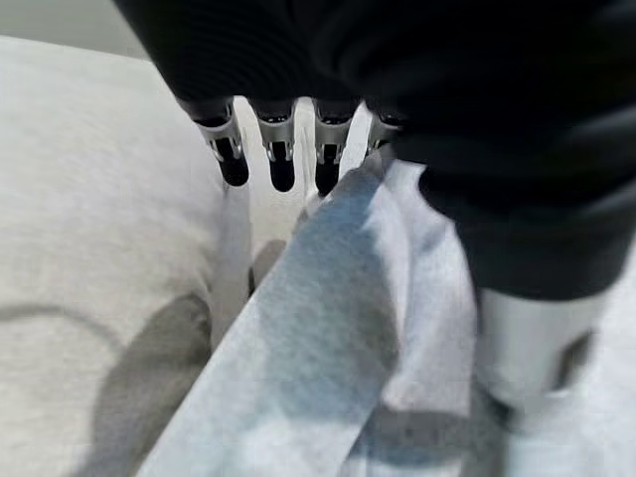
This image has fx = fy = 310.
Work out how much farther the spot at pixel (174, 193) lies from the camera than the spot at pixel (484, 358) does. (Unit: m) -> ~0.106 meters.
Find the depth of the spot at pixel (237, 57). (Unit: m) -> ~0.067 meters.
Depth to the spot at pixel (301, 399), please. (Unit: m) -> ~0.099 meters.
